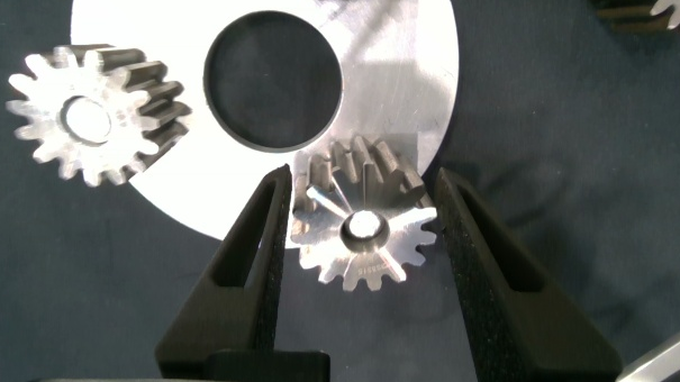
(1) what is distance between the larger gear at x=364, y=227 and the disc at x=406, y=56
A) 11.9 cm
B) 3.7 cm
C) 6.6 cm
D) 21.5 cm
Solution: C)
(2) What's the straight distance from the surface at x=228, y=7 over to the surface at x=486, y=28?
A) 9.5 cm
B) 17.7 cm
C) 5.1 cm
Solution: A)
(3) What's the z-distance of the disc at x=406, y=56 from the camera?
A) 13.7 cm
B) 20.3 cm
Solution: A)
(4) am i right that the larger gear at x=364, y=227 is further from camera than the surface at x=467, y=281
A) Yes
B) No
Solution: A)
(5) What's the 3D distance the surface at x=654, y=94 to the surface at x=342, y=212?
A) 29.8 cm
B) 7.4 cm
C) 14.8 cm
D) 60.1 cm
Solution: C)
